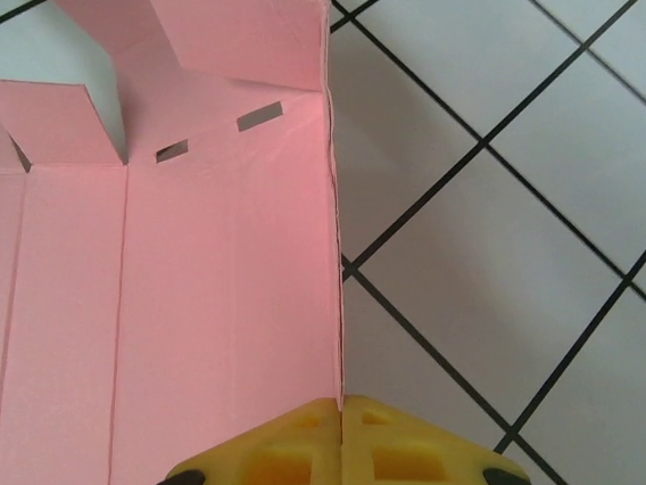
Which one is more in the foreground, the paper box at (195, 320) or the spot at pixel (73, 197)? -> the paper box at (195, 320)
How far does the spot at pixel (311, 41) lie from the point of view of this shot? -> 14.6 centimeters
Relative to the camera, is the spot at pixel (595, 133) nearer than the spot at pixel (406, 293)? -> nope
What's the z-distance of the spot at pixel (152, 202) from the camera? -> 17.8 centimeters
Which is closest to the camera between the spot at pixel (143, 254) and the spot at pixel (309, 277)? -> the spot at pixel (309, 277)
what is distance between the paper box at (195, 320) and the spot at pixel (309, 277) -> 4.7 centimeters
